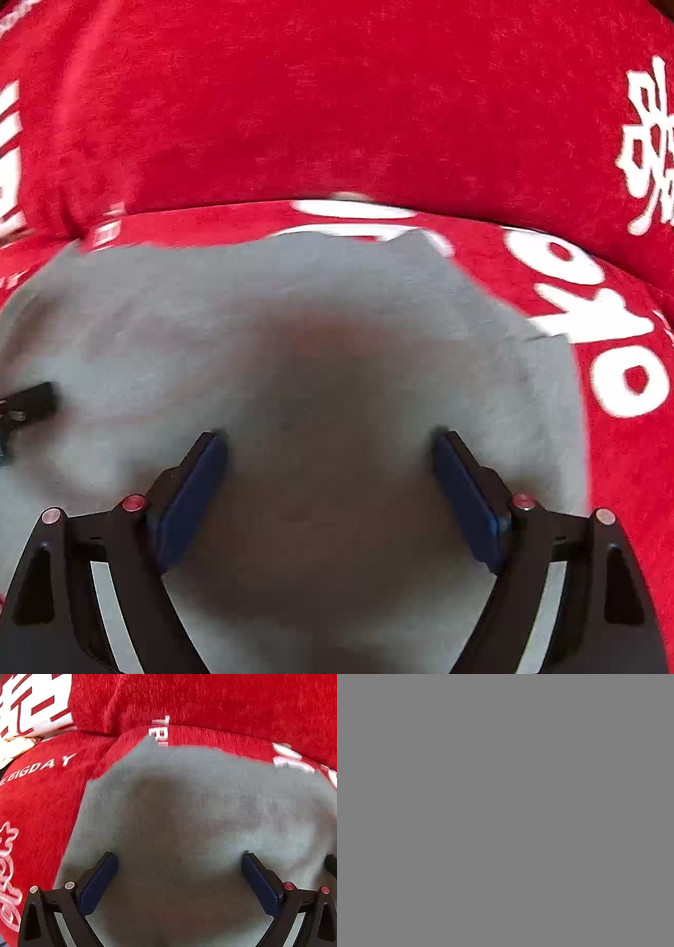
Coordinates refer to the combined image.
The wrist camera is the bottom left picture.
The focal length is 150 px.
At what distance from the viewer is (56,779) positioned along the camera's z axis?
19.0 centimetres

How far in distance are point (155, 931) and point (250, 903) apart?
0.264 feet

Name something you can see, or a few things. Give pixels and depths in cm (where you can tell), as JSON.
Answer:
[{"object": "grey garment", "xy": [202, 803], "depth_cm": 14.0}, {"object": "pale crumpled cloth", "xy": [11, 748]}]

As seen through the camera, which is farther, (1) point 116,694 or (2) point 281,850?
(1) point 116,694

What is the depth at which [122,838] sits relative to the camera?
122 millimetres

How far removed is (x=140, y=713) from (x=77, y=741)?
5.70 inches

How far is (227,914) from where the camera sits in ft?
0.299

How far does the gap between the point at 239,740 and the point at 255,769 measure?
2.93 inches

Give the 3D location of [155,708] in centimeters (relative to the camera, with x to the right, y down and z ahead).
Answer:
(-2.3, -16.1, 19.6)

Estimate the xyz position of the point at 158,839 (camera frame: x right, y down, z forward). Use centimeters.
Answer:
(-0.8, 2.4, 12.2)

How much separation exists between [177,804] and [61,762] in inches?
8.96

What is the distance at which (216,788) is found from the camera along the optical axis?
0.487 ft

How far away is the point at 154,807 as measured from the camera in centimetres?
13.6

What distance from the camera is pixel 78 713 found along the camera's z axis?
0.189m

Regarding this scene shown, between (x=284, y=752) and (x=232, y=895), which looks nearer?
(x=232, y=895)

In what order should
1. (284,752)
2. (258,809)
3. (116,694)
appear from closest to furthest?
(258,809), (116,694), (284,752)

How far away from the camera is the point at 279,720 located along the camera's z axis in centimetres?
15.9

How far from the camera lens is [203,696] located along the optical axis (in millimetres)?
163
